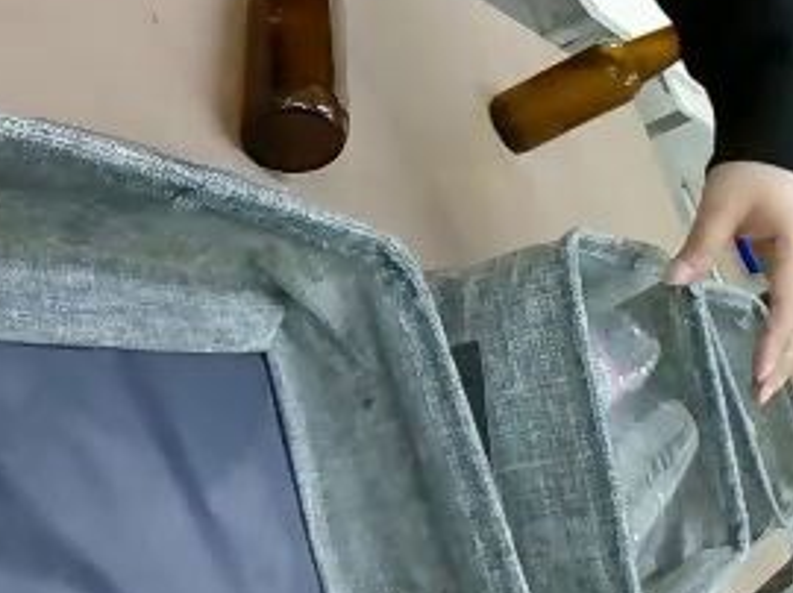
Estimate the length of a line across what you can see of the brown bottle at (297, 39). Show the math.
Physical span ~ 4.9 cm
Endpoints: (248, 39), (342, 39)
Apparent span = 342 - 248 = 94 px
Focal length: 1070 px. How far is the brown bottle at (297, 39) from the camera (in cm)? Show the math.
Depth = focal length * physical span / apparent span = 1070 * 4.9 / 94 = 55.8 cm
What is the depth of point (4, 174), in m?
0.304
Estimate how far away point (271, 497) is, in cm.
45.0
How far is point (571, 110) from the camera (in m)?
0.818
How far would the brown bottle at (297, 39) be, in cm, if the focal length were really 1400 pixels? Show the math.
Depth = focal length * physical span / apparent span = 1400 * 4.9 / 94 = 73.0 cm
